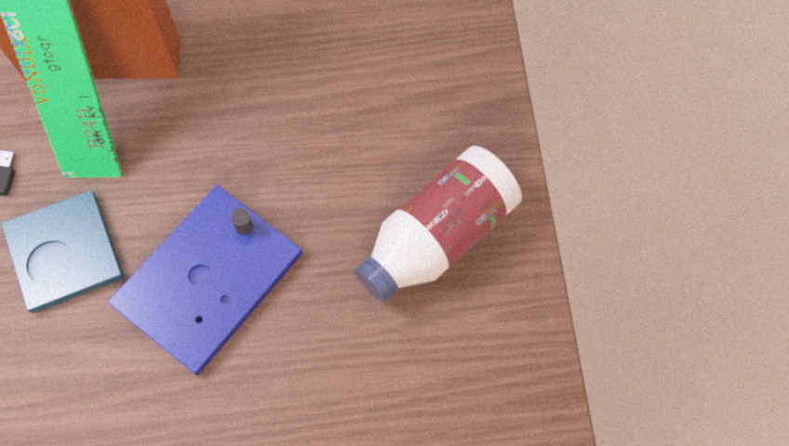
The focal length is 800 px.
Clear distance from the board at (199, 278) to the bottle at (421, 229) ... 0.04 m
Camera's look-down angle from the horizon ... 70 deg
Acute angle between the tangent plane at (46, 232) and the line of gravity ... 90 deg
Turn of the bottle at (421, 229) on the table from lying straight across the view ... 43 deg
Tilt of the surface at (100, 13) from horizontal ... 90 deg
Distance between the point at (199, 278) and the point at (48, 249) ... 0.11 m
